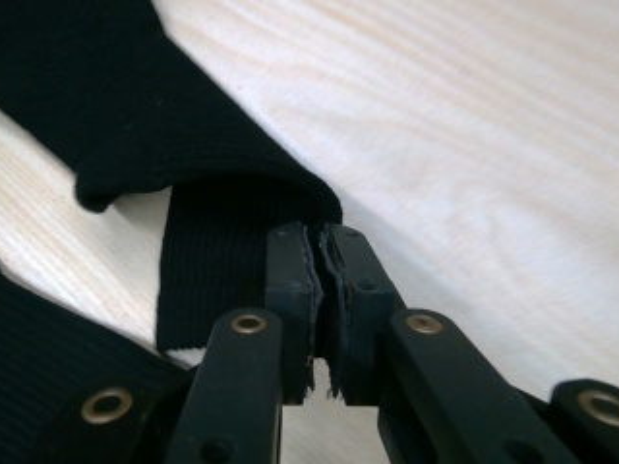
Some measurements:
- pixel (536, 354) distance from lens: 0.135 metres.
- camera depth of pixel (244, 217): 0.140 metres.
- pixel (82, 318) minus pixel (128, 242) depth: -0.021 metres.
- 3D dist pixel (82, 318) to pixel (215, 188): 0.061 metres.
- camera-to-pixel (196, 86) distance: 0.167 metres.
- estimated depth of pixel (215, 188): 0.147 metres.
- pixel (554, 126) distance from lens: 0.157 metres.
